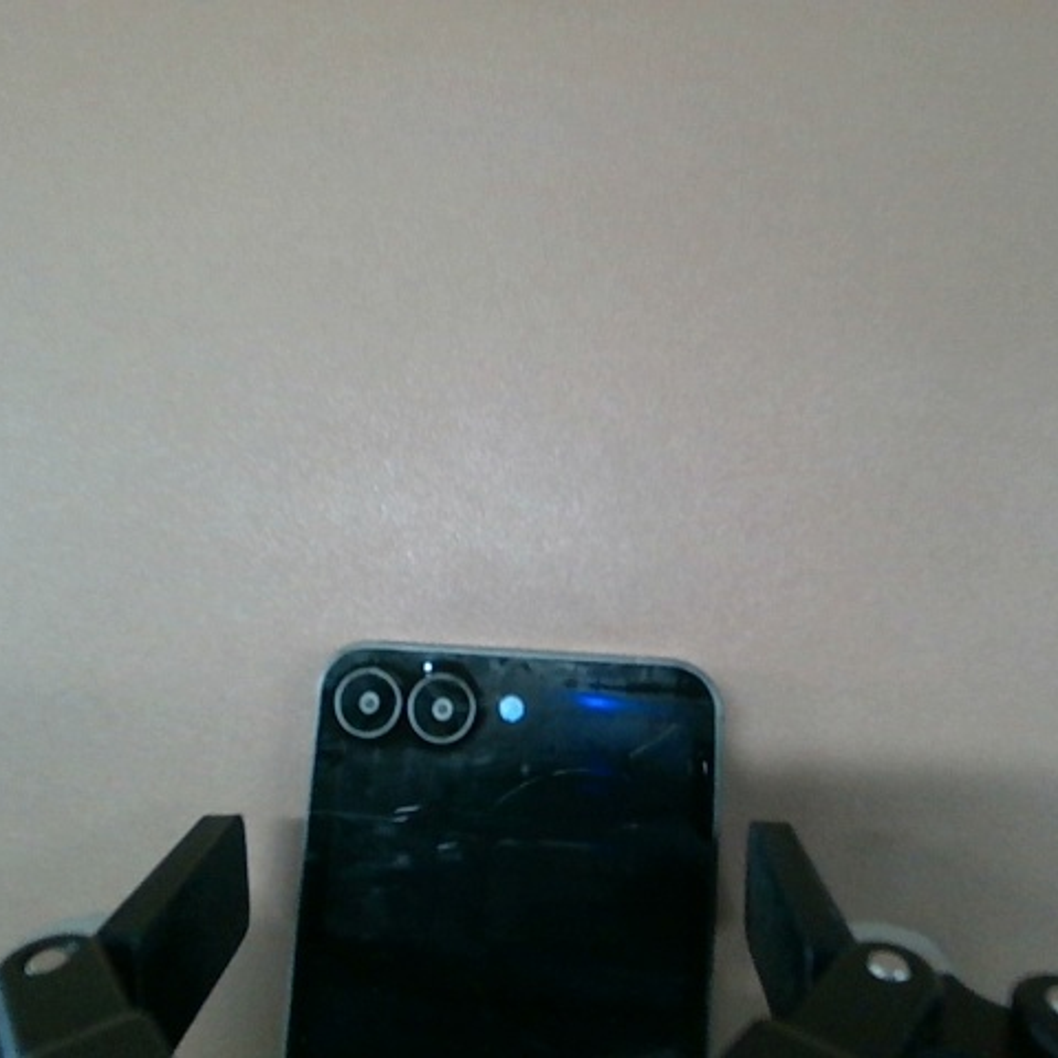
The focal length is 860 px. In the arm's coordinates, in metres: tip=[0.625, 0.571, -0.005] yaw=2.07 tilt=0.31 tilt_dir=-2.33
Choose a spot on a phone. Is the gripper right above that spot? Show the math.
Phone: at (503, 851)
Spot straight below the gripper: (504, 842)
Gap right in the image ≈ 0.001 m
Gap up in the image ≈ 0.000 m
Image right, in the arm's axes = (cos(yaw), sin(yaw)) = (cos(2.07), sin(2.07)) = (-0.479, 0.878)
Image up, in the arm's axes = (-sin(yaw), cos(yaw)) = (-0.878, -0.479)
Move = gap right * image right + gap up * image up = 0.001 * (-0.479, 0.878) + 0.000 * (-0.878, -0.479) = (0.000, 0.001) m
New position = tip + move = (0.625, 0.571) + (0.000, 0.001) = (0.625, 0.572) m
Distance to move = sqrt(0.000^2 + 0.001^2) = 0.001 m
Lined up (within 0.02 m)? 0.001 < 0.02, so yes
